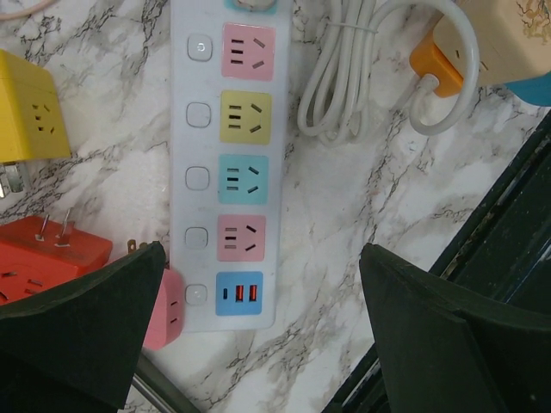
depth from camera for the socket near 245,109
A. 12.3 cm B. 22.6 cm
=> B
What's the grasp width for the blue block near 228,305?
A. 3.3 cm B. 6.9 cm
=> A
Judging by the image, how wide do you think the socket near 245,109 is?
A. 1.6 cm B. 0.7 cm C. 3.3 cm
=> C
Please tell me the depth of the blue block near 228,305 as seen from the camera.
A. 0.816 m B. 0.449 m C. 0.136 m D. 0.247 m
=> D
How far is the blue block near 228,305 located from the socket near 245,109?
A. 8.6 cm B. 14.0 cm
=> B
